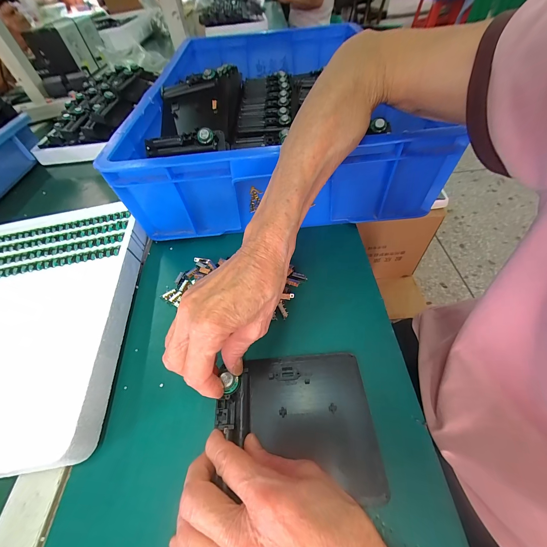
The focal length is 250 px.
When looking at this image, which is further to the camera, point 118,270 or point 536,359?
point 118,270

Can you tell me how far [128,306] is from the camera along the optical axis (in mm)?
288

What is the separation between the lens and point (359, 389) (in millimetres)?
224

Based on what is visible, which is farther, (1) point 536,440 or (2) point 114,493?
(1) point 536,440

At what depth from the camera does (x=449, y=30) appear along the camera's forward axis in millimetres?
188

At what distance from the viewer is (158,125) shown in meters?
0.393

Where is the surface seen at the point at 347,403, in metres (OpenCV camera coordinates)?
(0.065, 0.114, 0.220)

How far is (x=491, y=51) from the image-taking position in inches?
6.35

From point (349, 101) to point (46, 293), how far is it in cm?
39.5

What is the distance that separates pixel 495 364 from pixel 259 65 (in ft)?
2.722

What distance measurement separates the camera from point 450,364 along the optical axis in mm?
303

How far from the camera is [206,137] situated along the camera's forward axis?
1.102ft

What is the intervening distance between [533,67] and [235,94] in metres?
0.475

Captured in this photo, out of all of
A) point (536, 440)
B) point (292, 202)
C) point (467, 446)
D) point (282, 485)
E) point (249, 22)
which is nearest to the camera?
point (282, 485)

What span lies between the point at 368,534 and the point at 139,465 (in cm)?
17.5

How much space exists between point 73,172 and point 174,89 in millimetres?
343

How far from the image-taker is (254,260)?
18.7 centimetres

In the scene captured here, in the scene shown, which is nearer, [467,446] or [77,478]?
[77,478]

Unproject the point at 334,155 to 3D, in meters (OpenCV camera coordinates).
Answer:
(0.053, -0.102, 0.218)

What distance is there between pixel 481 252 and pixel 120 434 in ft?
5.260

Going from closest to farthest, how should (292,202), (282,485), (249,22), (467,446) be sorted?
(282,485) < (292,202) < (467,446) < (249,22)

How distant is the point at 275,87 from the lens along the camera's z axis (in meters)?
0.551

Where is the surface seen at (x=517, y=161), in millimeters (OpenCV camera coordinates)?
(176, -81, 182)
